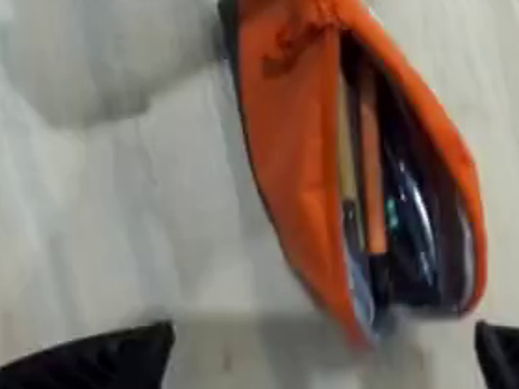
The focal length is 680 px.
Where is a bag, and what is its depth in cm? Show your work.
Pixel: (356, 149)
Edges: (254, 175), (438, 102)
Span in the image = √((438 − 254)² + (175 − 102)²) = 198 px
True span ≈ 10.8 cm
Distance from the camera = focal length × true span / span in the image = 680 × 10.8 / 198 = 37.1 cm
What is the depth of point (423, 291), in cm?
39.7
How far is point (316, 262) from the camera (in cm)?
34.9
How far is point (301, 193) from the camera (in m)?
0.340
